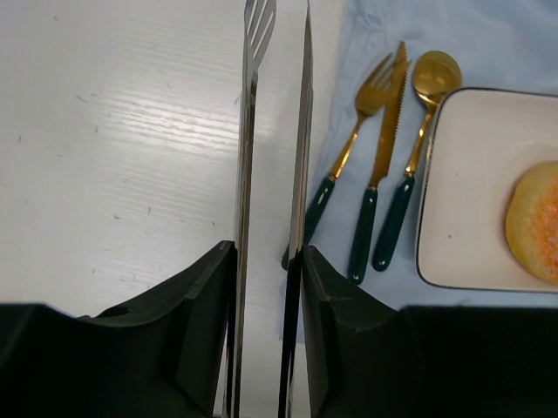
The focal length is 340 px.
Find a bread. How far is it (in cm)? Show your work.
Position in the image: (532, 218)
Edges: (531, 168), (531, 273)
Size in the image = 273 - 168 = 105 px
True size: about 8.4 cm
Distance = focal length * true size / size in the image = 340 * 8.4 / 105 = 27.2 cm
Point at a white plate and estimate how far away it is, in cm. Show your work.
Position in the image: (491, 134)
Edges: (486, 288), (494, 90)
Size in the image = sqrt((494 - 486)^2 + (288 - 90)^2) = 198 px
True size: about 15.4 cm
Distance = focal length * true size / size in the image = 340 * 15.4 / 198 = 26.4 cm
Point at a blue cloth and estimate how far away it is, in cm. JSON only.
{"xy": [502, 41], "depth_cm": 26.6}
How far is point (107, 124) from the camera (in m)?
0.258
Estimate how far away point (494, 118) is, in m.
0.259
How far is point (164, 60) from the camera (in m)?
0.255
